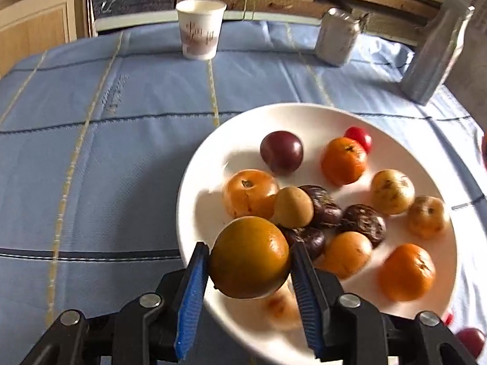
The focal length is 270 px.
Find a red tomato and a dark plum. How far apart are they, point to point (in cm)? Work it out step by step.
Red tomato: at (358, 137), depth ~ 25.6 cm
Dark plum: at (281, 152), depth ~ 22.6 cm
Difference in the image plane ~ 8.6 cm
Depth difference = 25.6 - 22.6 = 3.0 cm
Distance = sqrt(difference in the image plane**2 + depth difference**2) = sqrt(8.6**2 + 3.0**2) = 9.1 cm
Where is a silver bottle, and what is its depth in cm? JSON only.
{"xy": [435, 55], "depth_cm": 32.6}
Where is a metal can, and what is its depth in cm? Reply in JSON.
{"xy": [336, 36], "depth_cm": 37.1}
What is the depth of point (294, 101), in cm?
33.4
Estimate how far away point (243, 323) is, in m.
0.152
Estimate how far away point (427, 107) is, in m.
0.396
